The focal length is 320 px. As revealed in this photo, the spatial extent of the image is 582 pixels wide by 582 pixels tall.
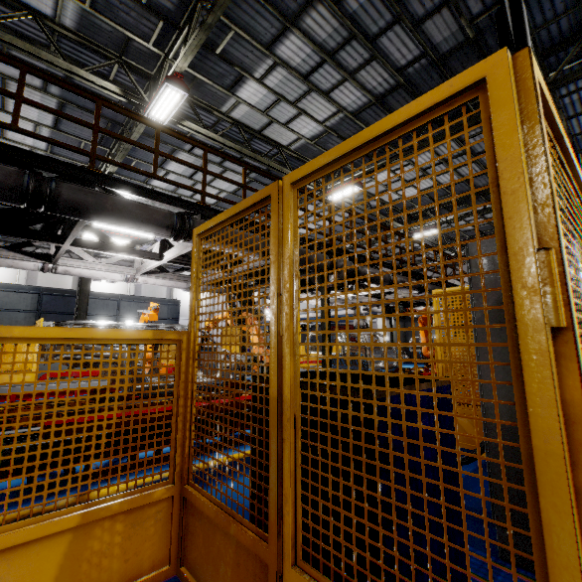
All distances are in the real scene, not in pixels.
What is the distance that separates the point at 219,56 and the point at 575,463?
1062cm

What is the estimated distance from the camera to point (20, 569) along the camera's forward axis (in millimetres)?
1502

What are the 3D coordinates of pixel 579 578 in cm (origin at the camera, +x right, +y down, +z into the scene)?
(62, 62, 71)

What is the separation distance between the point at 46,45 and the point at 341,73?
8.00 m

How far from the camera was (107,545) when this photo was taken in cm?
176

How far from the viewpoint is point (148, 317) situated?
9.70 metres

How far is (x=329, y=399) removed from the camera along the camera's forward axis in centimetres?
129

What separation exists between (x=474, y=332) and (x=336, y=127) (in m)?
11.1

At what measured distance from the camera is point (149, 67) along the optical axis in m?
8.87

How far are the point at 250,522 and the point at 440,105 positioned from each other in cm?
194

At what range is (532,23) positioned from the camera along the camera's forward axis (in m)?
7.96

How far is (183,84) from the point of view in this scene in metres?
7.86

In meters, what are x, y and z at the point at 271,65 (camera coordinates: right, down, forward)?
(-0.56, -6.39, 8.92)

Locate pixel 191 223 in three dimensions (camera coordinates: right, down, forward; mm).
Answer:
(-1769, -1186, 5542)

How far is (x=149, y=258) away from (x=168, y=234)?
247cm

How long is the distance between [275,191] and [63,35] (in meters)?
10.1

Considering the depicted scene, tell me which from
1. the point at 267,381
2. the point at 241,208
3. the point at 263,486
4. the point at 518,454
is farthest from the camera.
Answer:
the point at 518,454

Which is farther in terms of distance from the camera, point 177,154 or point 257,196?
point 177,154

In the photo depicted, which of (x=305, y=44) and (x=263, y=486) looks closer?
(x=263, y=486)

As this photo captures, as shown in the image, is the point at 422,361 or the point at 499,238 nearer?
the point at 499,238

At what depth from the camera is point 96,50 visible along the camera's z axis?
26.7 ft

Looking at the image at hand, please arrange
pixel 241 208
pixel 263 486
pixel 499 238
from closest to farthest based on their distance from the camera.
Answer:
pixel 499 238 < pixel 263 486 < pixel 241 208

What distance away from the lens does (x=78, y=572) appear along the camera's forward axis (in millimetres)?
1655
